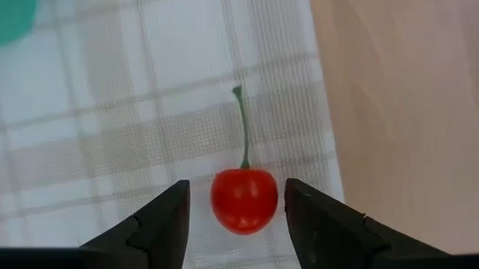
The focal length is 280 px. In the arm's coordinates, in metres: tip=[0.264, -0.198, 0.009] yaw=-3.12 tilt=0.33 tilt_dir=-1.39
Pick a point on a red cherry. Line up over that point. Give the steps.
Red cherry: pixel (245, 198)
Spot straight below the gripper: (230, 191)
Gap right in the picture ≈ 0.005 m
Gap up in the picture ≈ -0.001 m
Picture right, in the arm's axes = (cos(yaw), sin(yaw)) = (cos(-3.12), sin(-3.12)) = (-1.000, -0.022)
Picture up, in the arm's axes = (-sin(yaw), cos(yaw)) = (0.022, -1.000)
Move = gap right × picture right + gap up × picture up = 0.005 × (-1.000, -0.022) + (-0.001) × (0.022, -1.000) = (-0.005, 0.001) m
New position = tip + move = (0.264, -0.198) + (-0.005, 0.001) = (0.259, -0.197) m
Length of the move = √((-0.005)² + 0.001²) = 0.005 m
Lined up before moving (within 0.02 m)? 0.005 < 0.02, so yes
